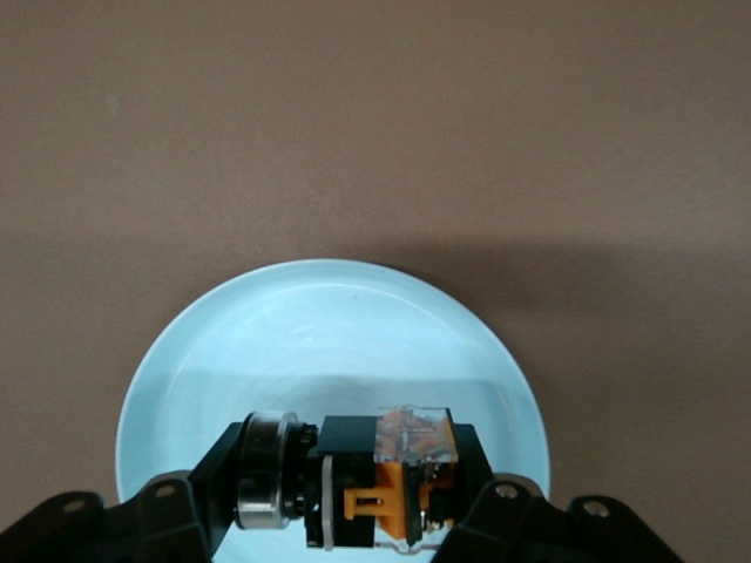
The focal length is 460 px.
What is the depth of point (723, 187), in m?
0.192
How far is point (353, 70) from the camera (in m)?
0.195
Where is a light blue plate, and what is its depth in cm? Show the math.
Location: (317, 339)
Edge pixels: (134, 380), (524, 376)
Apparent size = √((524 − 134)² + (380 − 376)²) = 390 px
True size ≈ 16.3 cm
Distance from the camera = focal length × true size / apparent size = 460 × 16.3 / 390 = 19.2 cm
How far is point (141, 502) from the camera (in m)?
0.108
